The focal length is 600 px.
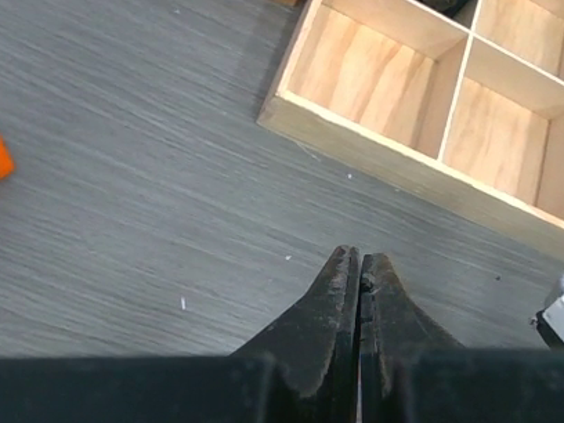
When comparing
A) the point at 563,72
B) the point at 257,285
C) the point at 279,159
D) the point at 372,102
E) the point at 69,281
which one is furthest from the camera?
the point at 563,72

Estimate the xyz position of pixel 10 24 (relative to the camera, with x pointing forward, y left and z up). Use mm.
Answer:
(375, 159, 111)

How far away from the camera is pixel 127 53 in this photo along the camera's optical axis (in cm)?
38.9

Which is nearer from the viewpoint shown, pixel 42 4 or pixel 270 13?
pixel 42 4

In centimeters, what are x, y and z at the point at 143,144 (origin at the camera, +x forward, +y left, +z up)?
(37.7, 8.3, 4.1)

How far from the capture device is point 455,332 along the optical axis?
1.306 ft

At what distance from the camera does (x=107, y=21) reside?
0.391m

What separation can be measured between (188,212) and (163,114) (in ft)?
0.212

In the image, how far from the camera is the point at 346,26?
43.3cm

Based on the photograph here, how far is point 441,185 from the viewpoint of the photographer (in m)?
0.387

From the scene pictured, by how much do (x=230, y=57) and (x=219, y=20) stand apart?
2.8 cm

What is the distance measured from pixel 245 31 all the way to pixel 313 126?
0.308 ft

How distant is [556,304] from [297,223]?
0.200 meters

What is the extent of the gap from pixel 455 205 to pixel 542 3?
22.2 cm

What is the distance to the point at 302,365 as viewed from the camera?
0.080 metres

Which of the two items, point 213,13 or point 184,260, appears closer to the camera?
point 184,260

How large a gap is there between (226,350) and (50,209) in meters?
0.127

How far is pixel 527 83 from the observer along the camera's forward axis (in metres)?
0.432

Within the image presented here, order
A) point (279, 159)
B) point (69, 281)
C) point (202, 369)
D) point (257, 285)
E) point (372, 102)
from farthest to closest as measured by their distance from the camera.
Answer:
point (372, 102), point (279, 159), point (257, 285), point (69, 281), point (202, 369)

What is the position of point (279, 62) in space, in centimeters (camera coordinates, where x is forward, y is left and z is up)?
(41.6, 0.1, 10.3)

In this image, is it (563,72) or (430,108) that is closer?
(430,108)

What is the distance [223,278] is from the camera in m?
0.369

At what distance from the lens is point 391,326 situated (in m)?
0.094
